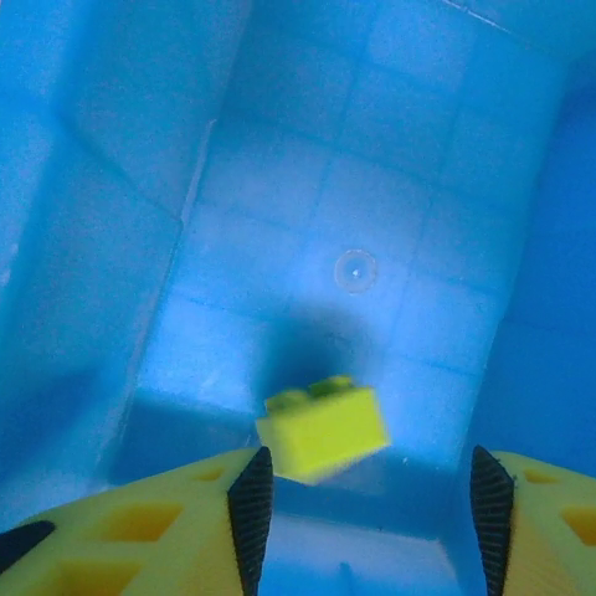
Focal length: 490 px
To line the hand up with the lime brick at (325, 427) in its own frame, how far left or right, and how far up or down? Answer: It's 0.014 m to the left and 0.027 m down in the gripper's frame.
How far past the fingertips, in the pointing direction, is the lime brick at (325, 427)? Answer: 0.042 m from the fingertips.
